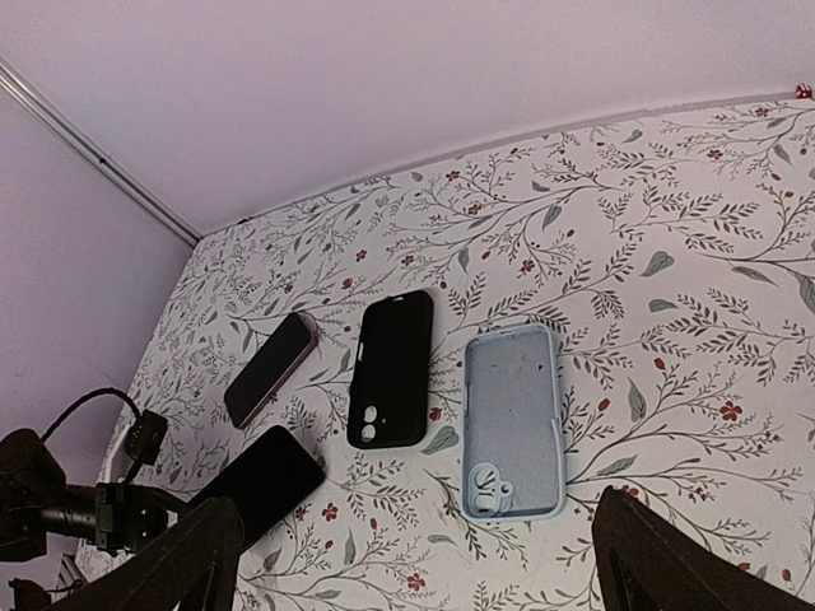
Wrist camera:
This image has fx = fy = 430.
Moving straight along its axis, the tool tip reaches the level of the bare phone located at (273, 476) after 20.0 cm.
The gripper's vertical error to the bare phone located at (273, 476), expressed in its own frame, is 21.2 cm down.
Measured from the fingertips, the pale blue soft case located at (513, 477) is 21.8 cm away.
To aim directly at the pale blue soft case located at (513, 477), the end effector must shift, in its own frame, down.
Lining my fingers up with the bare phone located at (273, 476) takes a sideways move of 12.6 cm left.
